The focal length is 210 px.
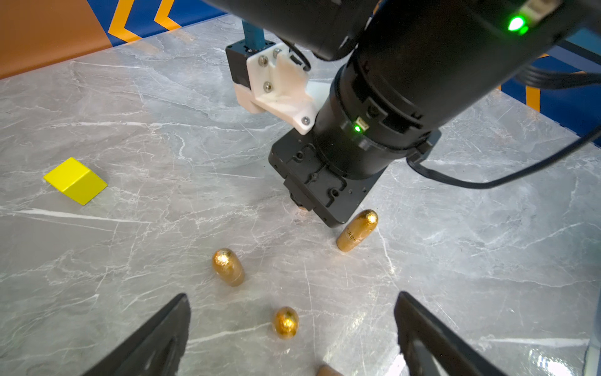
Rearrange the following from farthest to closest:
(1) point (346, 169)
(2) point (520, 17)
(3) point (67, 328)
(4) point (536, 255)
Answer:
(4) point (536, 255) > (3) point (67, 328) > (1) point (346, 169) > (2) point (520, 17)

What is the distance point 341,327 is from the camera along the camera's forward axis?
0.20 metres

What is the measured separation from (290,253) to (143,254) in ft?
0.48

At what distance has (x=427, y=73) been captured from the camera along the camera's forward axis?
8.3cm

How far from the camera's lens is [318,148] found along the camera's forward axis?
0.458ft

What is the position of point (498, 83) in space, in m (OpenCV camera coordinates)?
(0.077, -0.035, 0.079)

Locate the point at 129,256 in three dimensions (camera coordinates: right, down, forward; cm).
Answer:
(-16.1, 6.7, 20.6)

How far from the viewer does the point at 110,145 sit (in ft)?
0.87

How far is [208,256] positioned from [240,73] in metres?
0.16

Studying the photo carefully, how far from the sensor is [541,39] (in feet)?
0.21

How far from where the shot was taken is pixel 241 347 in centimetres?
18.0

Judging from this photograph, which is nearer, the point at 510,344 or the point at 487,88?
the point at 487,88

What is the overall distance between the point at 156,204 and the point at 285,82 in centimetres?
19.1

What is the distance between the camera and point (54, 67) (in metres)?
0.33

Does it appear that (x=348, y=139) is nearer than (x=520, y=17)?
No

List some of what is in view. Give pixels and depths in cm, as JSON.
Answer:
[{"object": "free lipstick", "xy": [285, 322], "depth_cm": 13.1}]

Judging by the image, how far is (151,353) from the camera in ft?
0.22

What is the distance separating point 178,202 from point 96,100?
0.696 feet
